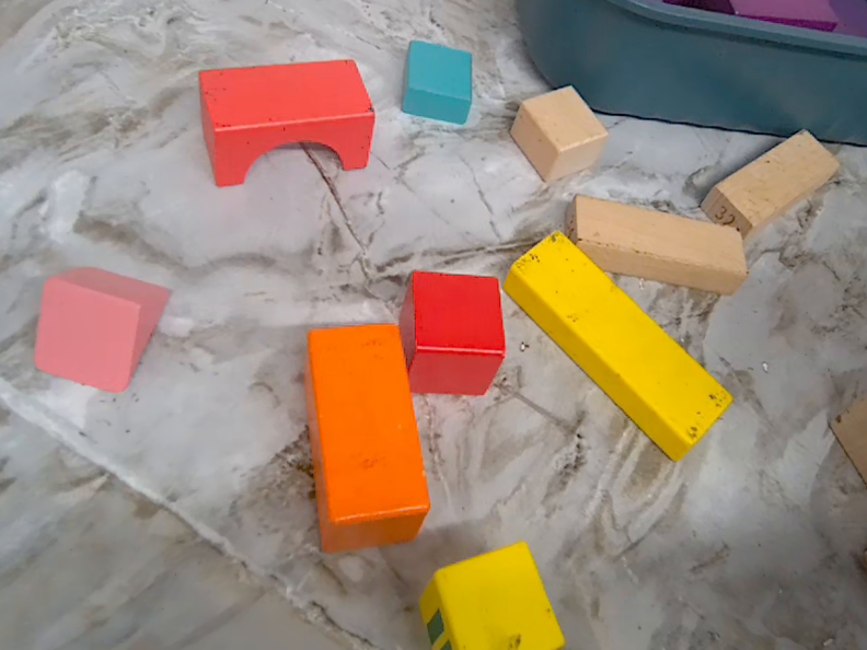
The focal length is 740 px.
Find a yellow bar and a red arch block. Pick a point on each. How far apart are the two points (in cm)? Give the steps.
Yellow bar: at (614, 340), depth ≈ 26.3 cm
Red arch block: at (272, 108), depth ≈ 25.9 cm
Difference in the image plane ≈ 14.3 cm
Depth difference = 26.3 − 25.9 = 0.4 cm
Total distance = √(difference in the image plane² + depth difference²) = √(14.3² + 0.4²) = 14.3 cm
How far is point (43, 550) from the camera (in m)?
0.200
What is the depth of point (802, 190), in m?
0.331
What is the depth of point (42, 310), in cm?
22.3
